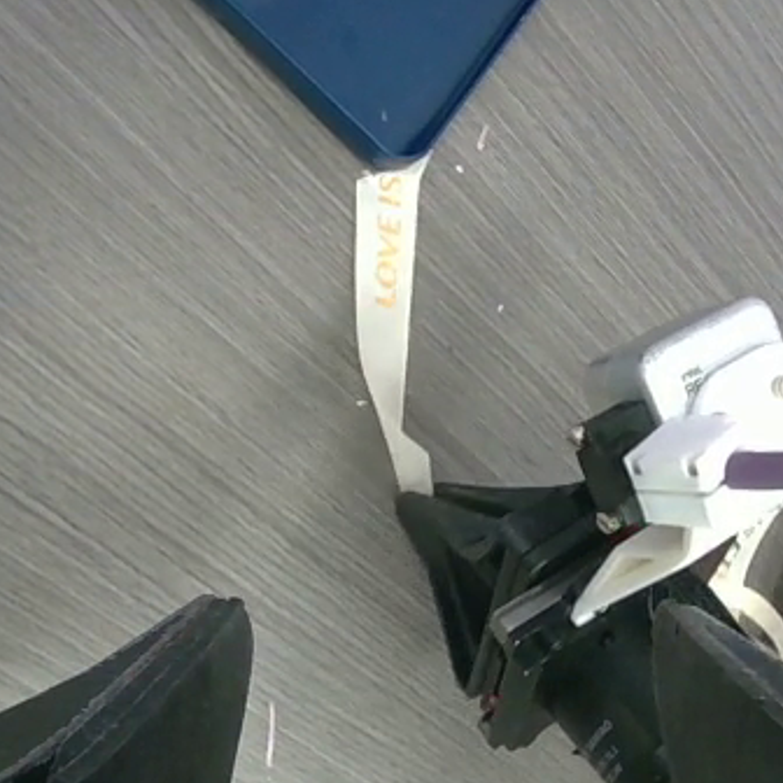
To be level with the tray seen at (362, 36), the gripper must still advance 26.4 cm.
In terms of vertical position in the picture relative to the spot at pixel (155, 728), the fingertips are further up.
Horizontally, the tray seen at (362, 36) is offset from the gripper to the left.
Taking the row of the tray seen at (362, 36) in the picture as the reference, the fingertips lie below it.
